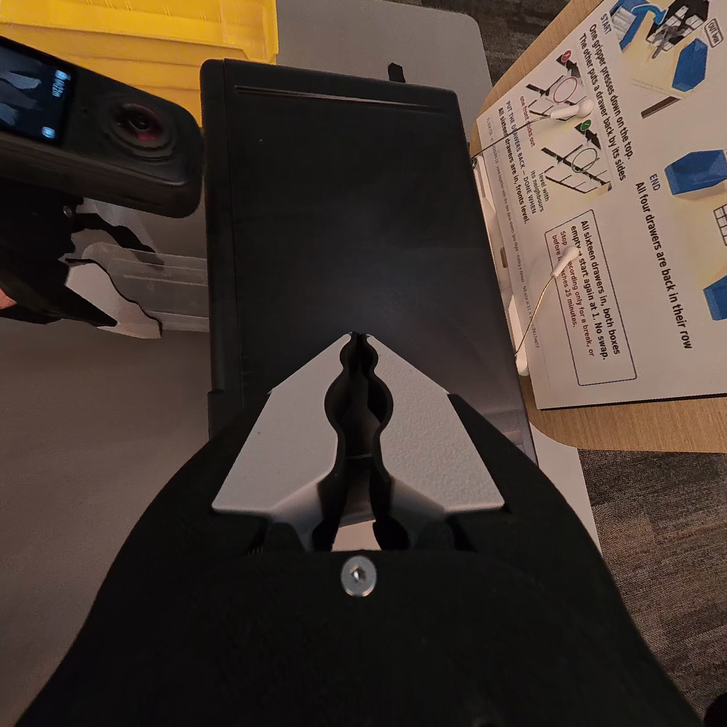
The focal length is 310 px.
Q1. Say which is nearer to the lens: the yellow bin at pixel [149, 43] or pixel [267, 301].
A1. pixel [267, 301]

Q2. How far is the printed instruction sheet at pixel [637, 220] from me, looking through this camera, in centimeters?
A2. 20 centimeters

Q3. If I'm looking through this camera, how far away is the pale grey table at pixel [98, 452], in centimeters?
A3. 31 centimeters

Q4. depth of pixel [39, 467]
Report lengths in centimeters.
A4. 29 centimeters

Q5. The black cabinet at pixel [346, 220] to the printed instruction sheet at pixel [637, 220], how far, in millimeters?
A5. 193 millimeters

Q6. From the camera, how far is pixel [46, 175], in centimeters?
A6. 11 centimeters

